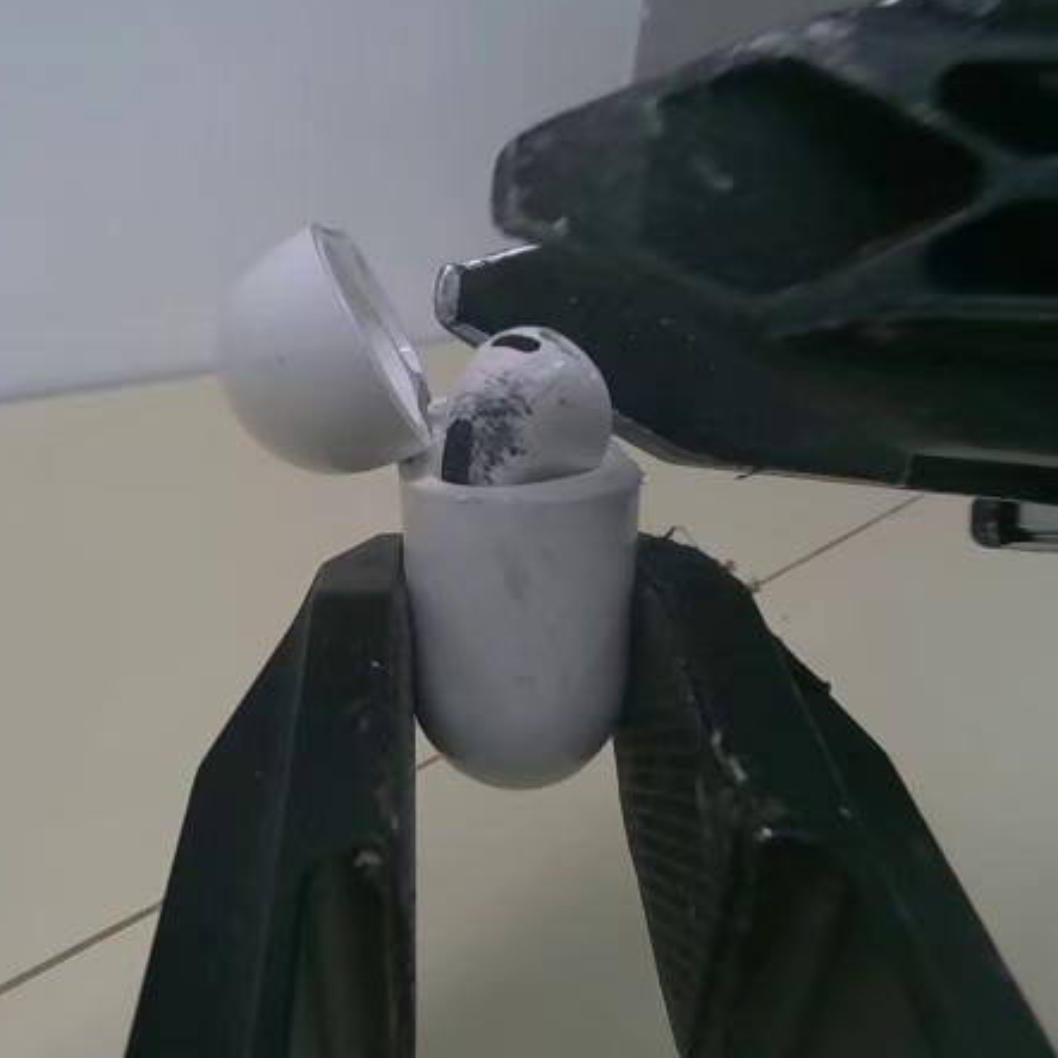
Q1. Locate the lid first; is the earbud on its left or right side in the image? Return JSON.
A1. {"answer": "right"}

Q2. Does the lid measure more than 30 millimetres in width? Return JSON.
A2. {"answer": false}

